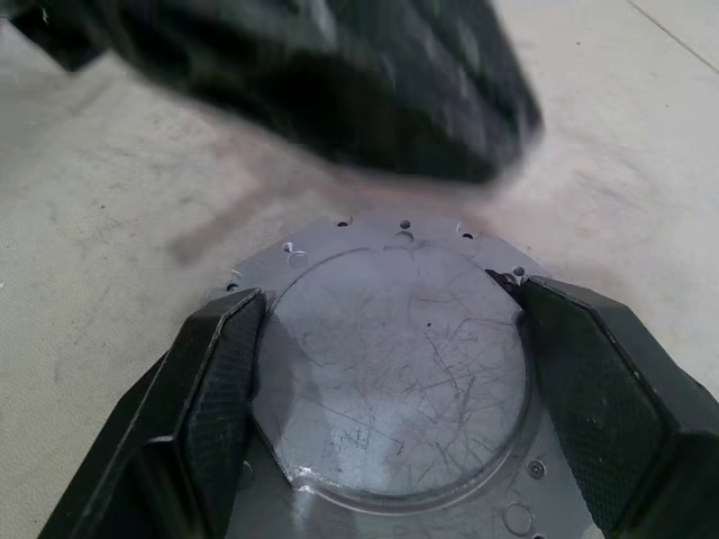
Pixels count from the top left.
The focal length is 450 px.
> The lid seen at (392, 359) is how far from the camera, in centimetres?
~9.1 cm
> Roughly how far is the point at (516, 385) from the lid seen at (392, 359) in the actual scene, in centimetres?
~2.5 cm
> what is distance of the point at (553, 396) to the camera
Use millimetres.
~85 mm
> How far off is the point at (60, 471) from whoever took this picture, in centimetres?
~10.4 cm
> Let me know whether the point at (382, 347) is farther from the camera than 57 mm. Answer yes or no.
Yes
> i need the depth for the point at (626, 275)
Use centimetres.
~14.4 cm
